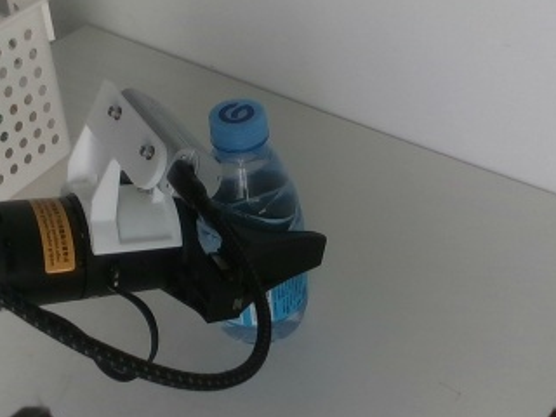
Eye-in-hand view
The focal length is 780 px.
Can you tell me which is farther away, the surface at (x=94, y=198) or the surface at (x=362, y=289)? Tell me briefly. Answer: It would be the surface at (x=362, y=289).
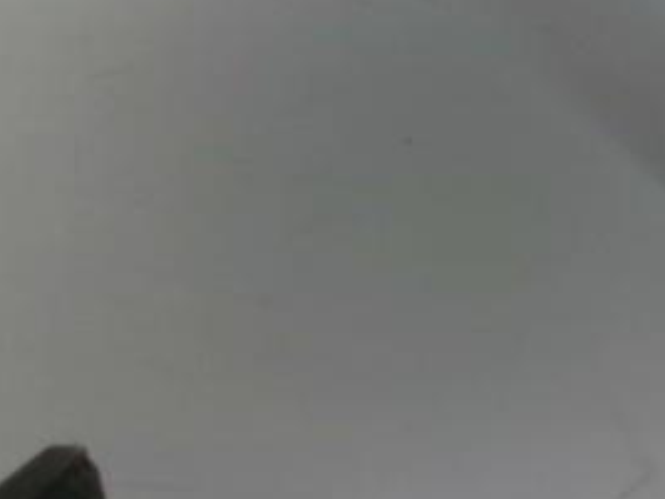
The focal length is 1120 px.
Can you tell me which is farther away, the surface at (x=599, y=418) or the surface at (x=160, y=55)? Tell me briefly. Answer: It would be the surface at (x=160, y=55).
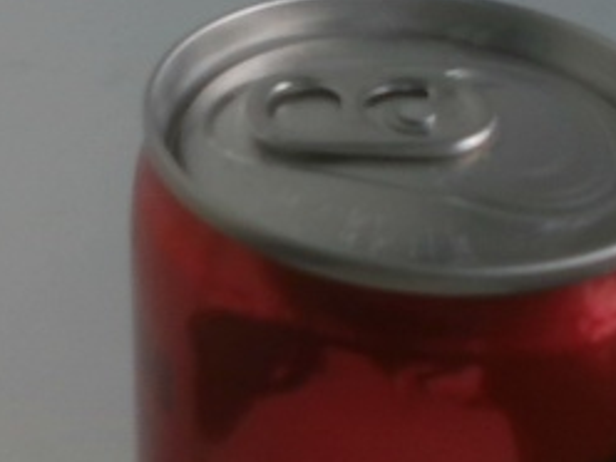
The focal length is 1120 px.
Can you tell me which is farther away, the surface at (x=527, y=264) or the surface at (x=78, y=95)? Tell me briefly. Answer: It would be the surface at (x=78, y=95).
